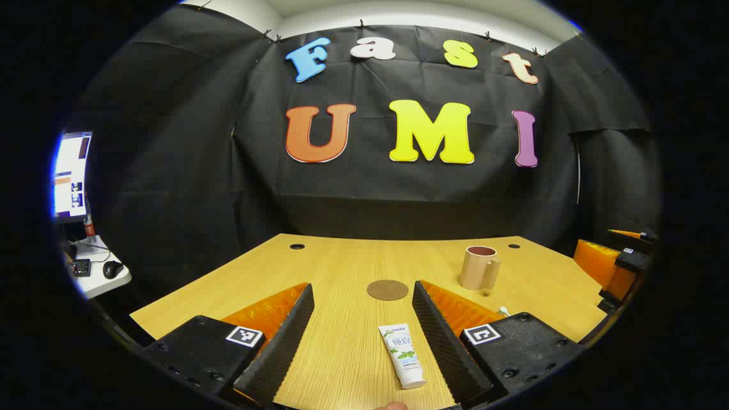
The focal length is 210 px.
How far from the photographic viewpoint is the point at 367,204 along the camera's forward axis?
2.458 ft

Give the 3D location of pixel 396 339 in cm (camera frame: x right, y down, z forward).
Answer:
(4.6, 22.3, 23.6)

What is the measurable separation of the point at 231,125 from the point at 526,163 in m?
1.248

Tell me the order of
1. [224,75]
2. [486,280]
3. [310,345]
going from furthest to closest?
[224,75] > [486,280] > [310,345]

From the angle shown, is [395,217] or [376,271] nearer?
[376,271]

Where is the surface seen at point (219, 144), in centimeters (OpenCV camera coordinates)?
(-55.2, -25.8, 60.3)

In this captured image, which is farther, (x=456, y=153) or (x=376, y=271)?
(x=456, y=153)

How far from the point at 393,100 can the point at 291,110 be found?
1.406 ft

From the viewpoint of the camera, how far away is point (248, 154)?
692 mm

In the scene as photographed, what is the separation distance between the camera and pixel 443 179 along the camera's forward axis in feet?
2.376

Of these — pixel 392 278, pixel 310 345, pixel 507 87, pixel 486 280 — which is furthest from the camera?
pixel 507 87

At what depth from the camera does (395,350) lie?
0.690 feet

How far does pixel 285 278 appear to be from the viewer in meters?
0.418

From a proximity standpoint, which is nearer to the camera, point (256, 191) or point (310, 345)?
point (310, 345)

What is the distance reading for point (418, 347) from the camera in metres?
0.220

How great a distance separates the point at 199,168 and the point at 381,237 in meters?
0.739

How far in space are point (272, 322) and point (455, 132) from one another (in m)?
0.841

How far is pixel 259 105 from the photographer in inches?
27.13

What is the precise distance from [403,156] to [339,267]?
50.0 centimetres

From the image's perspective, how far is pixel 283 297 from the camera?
0.115 m

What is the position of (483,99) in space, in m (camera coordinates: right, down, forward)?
(0.534, -0.533, 0.689)

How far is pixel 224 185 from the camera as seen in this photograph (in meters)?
0.644

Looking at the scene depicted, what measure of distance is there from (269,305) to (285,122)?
827 mm
